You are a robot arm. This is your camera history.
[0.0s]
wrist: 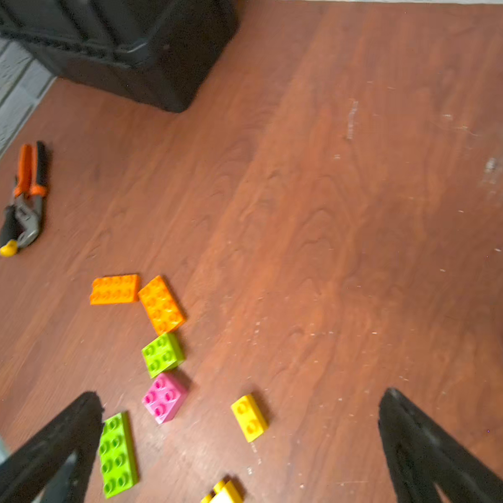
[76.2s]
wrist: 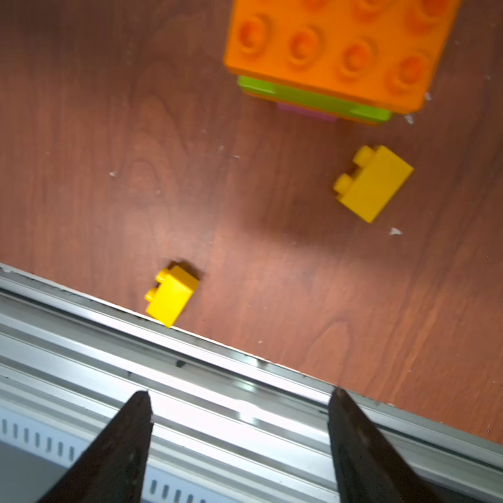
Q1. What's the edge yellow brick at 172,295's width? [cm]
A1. 2.2 cm

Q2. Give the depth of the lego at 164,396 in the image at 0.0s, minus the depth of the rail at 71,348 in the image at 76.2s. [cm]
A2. 7.1 cm

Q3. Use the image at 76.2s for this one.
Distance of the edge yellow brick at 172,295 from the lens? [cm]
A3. 17.9 cm

